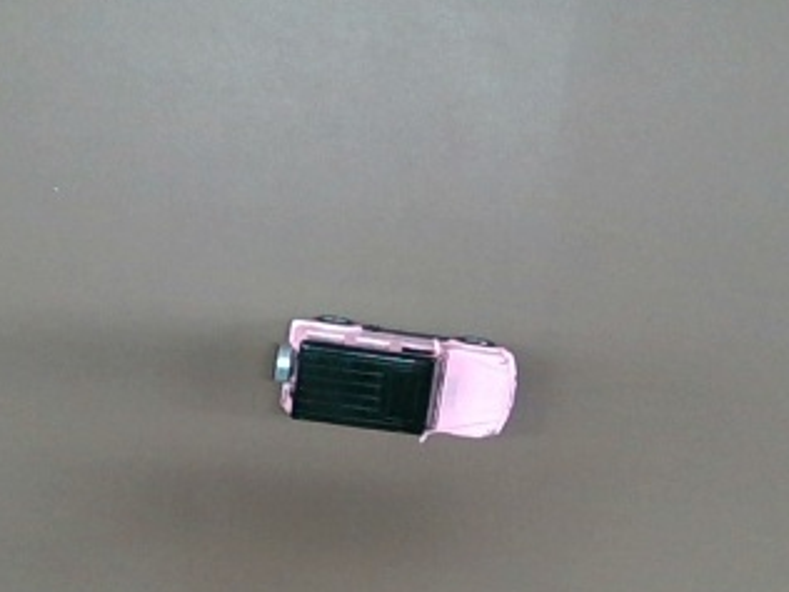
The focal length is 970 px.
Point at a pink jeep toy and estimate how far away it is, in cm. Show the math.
Position in the image: (358, 375)
Endpoints: (275, 361), (512, 397)
Apparent size = √((512 − 275)² + (397 − 361)²) = 240 px
Physical size ≈ 12.7 cm
Distance = focal length × physical size / apparent size = 970 × 12.7 / 240 = 51.3 cm
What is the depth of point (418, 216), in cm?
52.9
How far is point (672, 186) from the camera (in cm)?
52.9
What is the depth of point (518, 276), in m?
0.535
